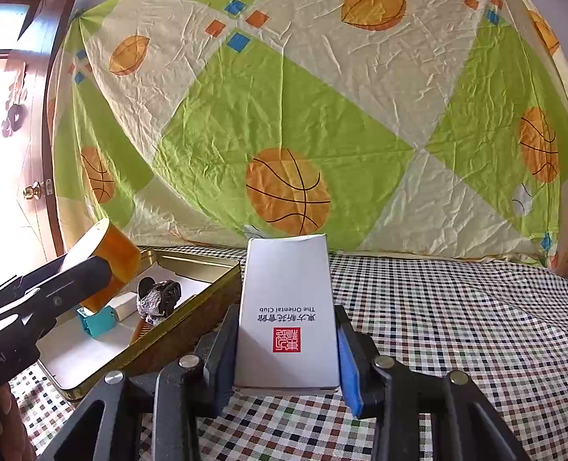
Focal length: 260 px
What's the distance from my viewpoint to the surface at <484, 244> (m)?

0.395 metres

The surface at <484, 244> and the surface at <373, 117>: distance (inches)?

12.8 inches

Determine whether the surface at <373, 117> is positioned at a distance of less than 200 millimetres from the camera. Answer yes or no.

no

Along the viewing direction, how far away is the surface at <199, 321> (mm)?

262 millimetres

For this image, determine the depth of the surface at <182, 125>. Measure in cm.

46.7 centimetres

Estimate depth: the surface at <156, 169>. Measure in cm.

52.1 centimetres

